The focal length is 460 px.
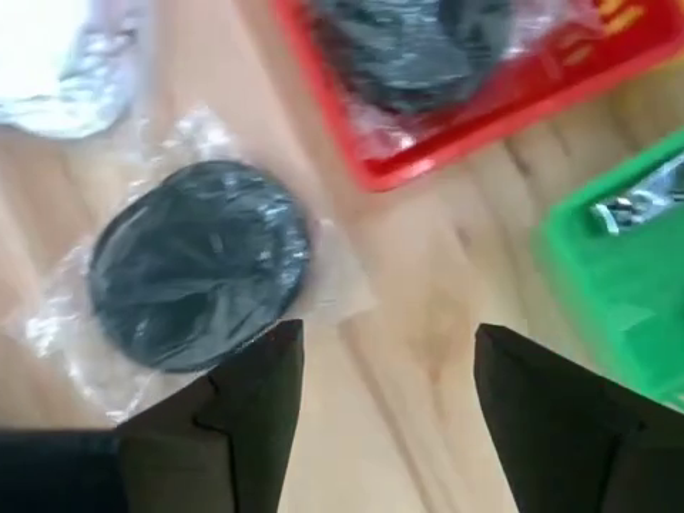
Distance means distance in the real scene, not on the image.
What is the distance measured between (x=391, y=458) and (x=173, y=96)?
184 millimetres

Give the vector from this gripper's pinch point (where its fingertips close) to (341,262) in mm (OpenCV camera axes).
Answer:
(-12, -16, 91)

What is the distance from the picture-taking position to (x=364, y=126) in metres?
0.179

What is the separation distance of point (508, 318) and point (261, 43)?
0.525ft

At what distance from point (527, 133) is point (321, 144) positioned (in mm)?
89

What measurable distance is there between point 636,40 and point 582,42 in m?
0.021

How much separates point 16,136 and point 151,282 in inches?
3.60

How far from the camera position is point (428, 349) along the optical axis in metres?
0.200

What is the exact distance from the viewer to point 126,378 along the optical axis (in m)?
0.203

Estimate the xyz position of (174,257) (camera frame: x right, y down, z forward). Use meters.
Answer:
(-0.070, 0.000, 0.193)

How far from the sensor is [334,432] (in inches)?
7.92

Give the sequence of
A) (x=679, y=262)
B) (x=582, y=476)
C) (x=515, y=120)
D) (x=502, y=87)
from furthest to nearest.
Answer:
1. (x=679, y=262)
2. (x=502, y=87)
3. (x=515, y=120)
4. (x=582, y=476)

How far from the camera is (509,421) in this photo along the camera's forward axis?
0.086 m

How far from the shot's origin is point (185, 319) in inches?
7.55

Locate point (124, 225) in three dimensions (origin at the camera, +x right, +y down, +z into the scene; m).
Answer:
(-0.093, -0.013, 0.198)

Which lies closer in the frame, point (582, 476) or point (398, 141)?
point (582, 476)

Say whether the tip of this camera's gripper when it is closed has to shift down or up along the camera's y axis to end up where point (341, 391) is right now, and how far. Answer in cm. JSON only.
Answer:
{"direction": "down", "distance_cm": 4.0}

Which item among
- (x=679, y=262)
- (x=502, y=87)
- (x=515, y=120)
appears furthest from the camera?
(x=679, y=262)

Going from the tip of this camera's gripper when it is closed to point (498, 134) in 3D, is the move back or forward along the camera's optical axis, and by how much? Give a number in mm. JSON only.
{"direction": "forward", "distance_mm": 32}

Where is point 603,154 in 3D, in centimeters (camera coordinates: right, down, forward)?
(11.2, -4.4, 19.6)

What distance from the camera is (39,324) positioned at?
204 mm

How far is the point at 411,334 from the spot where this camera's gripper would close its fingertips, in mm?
94

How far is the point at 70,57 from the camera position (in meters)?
0.182

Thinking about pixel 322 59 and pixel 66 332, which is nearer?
pixel 322 59

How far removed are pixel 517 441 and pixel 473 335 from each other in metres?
0.119

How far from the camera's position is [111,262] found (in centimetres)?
19.7

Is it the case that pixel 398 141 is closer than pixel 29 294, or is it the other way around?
pixel 398 141
